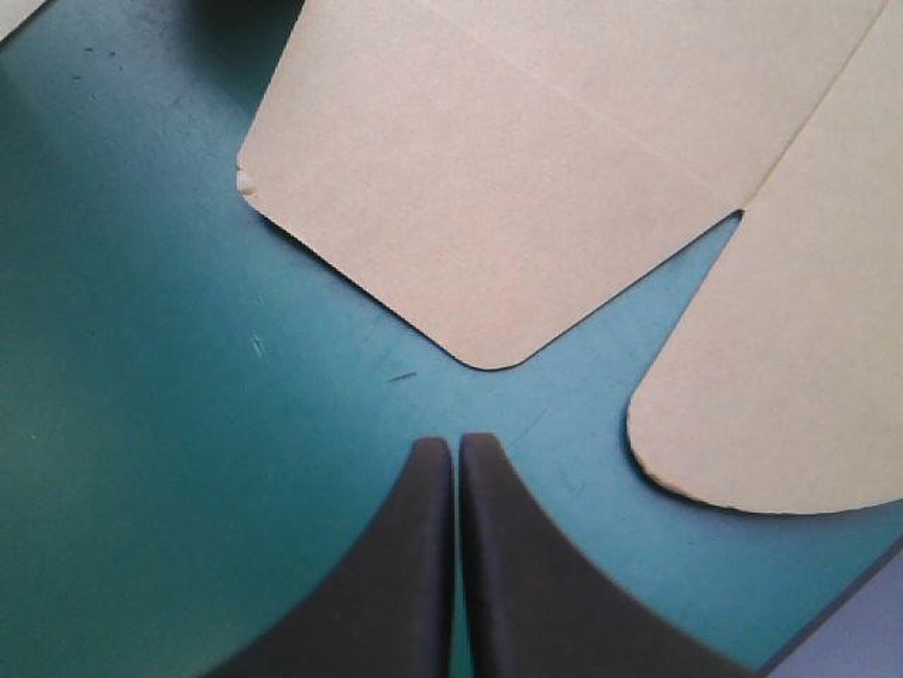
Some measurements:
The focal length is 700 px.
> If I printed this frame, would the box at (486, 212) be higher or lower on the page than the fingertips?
The box at (486, 212) is higher in the frame.
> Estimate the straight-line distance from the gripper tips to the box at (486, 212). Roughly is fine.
Estimated at 0.15 meters.
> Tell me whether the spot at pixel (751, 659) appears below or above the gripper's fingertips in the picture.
The spot at pixel (751, 659) appears below the gripper's fingertips in the picture.
